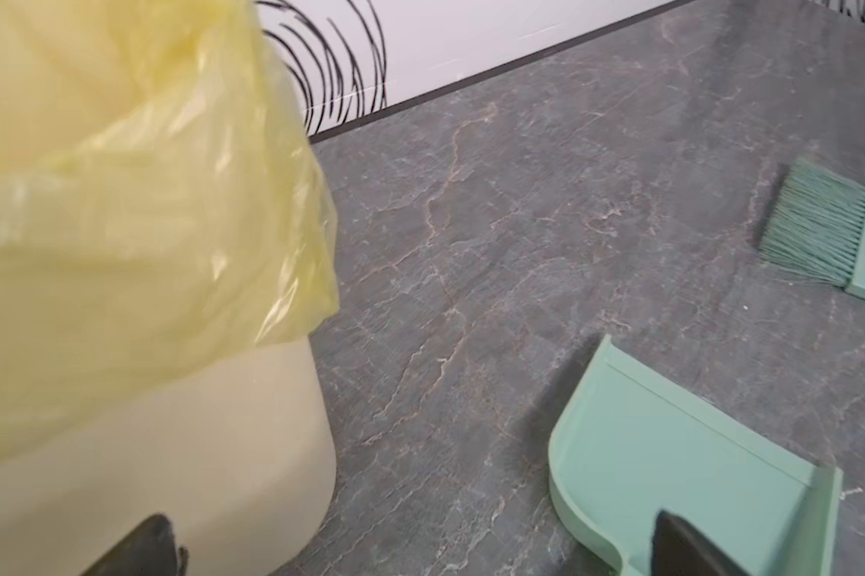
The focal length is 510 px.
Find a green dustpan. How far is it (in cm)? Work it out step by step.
Location: (644, 453)
Edges: (564, 524), (840, 486)
Apparent size = √((840 − 564)² + (524 − 486)²) = 279 px
Actual size ≈ 16.1 cm
Depth = focal length × actual size ÷ apparent size = 510 × 16.1 ÷ 279 = 29.4 cm
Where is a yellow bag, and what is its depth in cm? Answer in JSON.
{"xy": [14, 213], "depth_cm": 8.1}
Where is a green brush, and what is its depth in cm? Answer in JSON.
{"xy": [841, 231], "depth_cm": 41.6}
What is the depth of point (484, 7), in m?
0.580
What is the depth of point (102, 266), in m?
0.093
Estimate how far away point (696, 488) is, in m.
0.298
